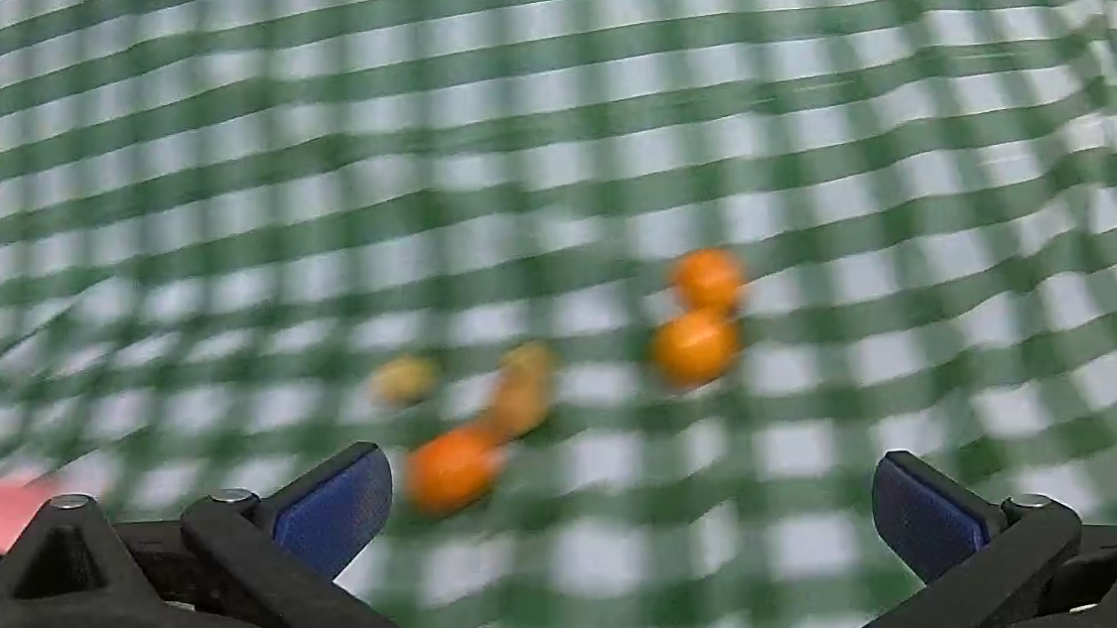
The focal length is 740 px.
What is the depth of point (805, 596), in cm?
27.4
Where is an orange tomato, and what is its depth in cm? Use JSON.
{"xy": [692, 350], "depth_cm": 38.8}
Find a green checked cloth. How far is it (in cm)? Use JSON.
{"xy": [350, 42], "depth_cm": 51.4}
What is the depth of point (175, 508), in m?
0.327
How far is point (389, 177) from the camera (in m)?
0.483
